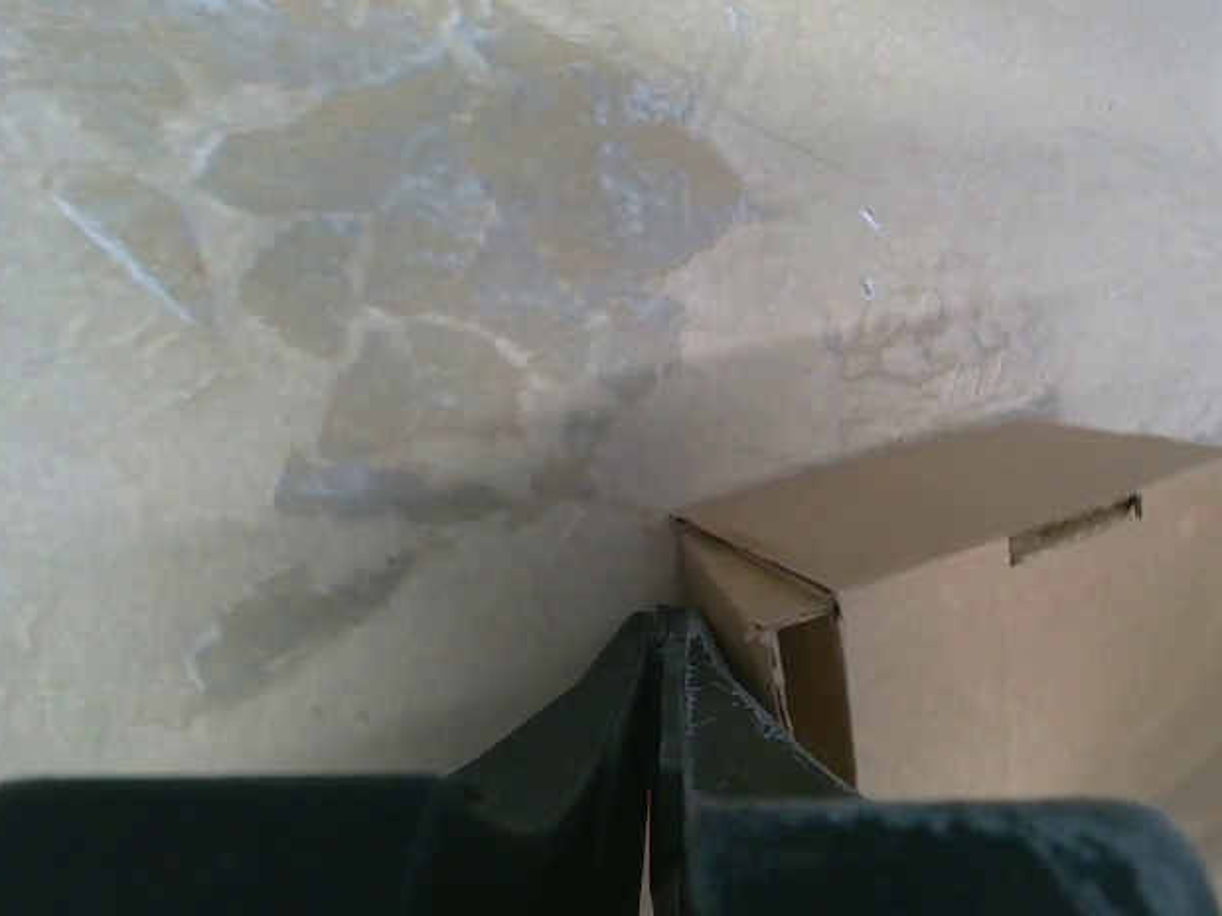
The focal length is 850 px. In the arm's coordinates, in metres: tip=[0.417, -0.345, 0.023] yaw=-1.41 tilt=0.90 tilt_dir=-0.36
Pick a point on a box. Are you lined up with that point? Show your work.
Box: at (964, 593)
Going straight down, the gripper lands at: (668, 620)
Gap right in the image ≈ 0.021 m
Gap up in the image ≈ 0.012 m
Image right, in the arm's axes = (cos(yaw), sin(yaw)) = (cos(-1.41), sin(-1.41)) = (0.160, -0.987)
Image up, in the arm's axes = (-sin(yaw), cos(yaw)) = (0.987, 0.160)
Move = gap right * image right + gap up * image up = 0.021 * (0.160, -0.987) + 0.012 * (0.987, 0.160) = (0.015, -0.019) m
Goal = tip + move = (0.417, -0.345) + (0.015, -0.019) = (0.432, -0.364) m
Distance to move = sqrt(0.015^2 + (-0.019)^2) = 0.024 m
Lined up (within 0.02 m)? 0.024 >= 0.02, so no
